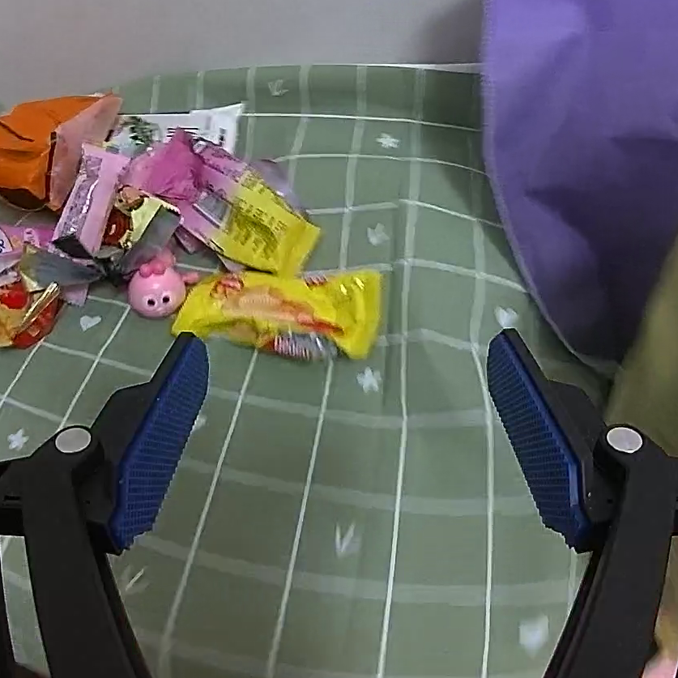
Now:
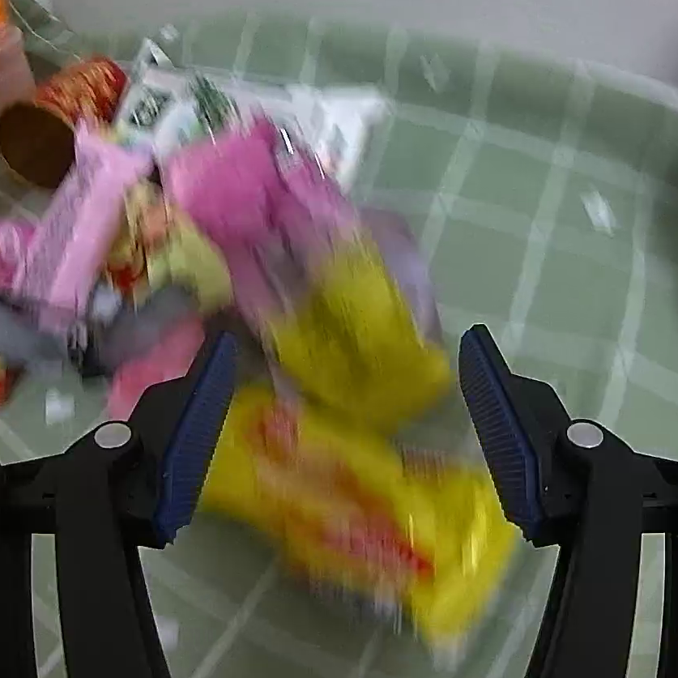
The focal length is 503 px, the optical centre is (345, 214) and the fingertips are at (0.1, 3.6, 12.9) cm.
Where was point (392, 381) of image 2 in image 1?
[291, 242]
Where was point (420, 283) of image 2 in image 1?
[290, 195]
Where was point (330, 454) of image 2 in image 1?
[265, 286]
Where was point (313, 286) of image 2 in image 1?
[234, 209]
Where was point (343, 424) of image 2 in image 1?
[269, 271]
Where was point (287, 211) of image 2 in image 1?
[208, 176]
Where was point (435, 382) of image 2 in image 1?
[313, 238]
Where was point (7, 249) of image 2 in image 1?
[28, 240]
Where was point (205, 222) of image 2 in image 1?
[158, 193]
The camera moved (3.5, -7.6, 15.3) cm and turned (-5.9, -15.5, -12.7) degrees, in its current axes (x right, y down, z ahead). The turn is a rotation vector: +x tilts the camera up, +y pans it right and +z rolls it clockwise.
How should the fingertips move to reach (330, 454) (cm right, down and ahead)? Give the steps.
In image 1: (265, 286)
Lens distortion: too large to triangulate
Estimated depth ≈ 15.5 cm
Right of the camera ≈ -0.5 cm
Down from the camera ≈ 8.0 cm
From the fingertips = (right, down, depth) - fingertips = (-0.5, 8.0, 15.5) - (0.1, 3.6, 12.9) = (-0.6, 4.4, 2.6) cm
Between the fingers? no
